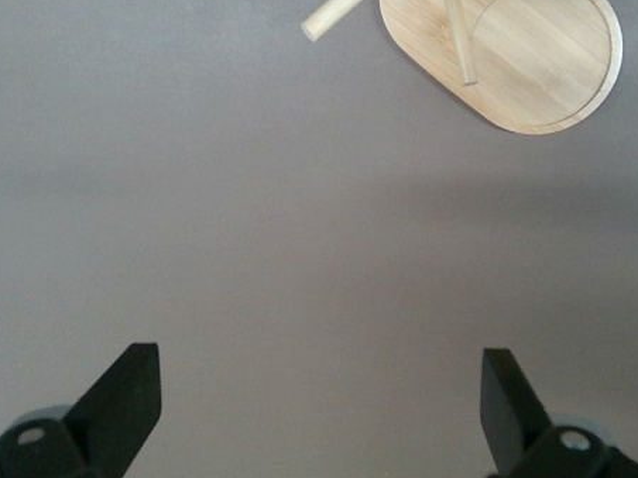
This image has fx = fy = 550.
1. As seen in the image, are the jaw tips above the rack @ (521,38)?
No.
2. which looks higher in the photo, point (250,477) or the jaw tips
In the photo, the jaw tips appear higher than point (250,477).
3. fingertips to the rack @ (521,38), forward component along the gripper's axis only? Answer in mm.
The rack @ (521,38) is 311 mm ahead.
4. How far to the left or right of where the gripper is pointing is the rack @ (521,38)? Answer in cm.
It's 15.0 cm to the right.
